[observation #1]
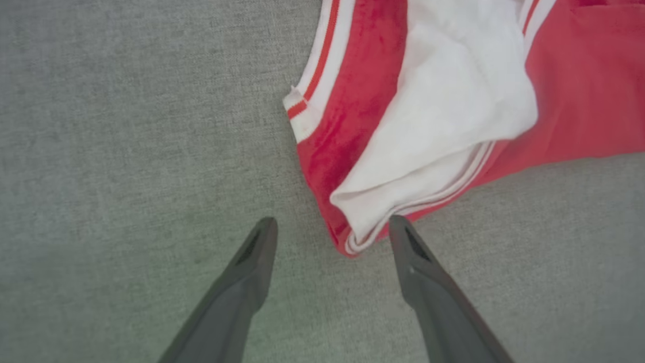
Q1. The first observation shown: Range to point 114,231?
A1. 12.8 centimetres.

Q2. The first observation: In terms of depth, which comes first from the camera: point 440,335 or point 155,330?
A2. Point 440,335.

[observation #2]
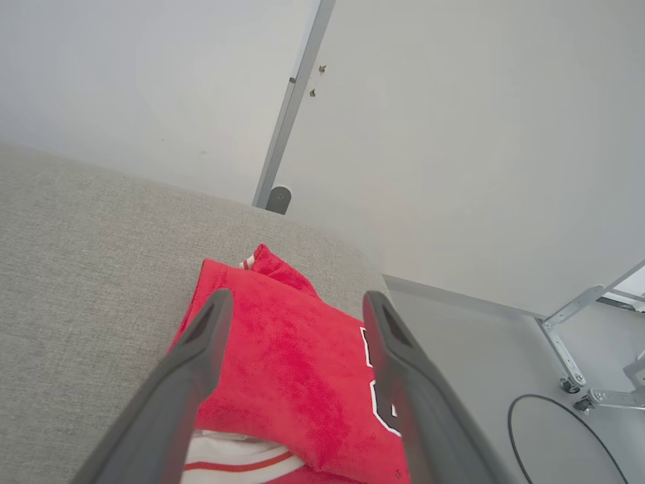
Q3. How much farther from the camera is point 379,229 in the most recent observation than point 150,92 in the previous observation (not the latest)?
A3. 62.8 centimetres.

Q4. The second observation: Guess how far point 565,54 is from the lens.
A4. 58.5 centimetres.

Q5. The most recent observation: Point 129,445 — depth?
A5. 5.5 centimetres.

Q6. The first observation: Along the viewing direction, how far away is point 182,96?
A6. 14.0 centimetres.

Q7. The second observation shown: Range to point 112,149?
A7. 51.7 centimetres.

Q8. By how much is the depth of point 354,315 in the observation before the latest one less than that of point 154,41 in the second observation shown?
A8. 29.9 centimetres.

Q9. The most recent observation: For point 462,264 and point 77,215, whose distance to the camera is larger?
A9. Point 462,264.

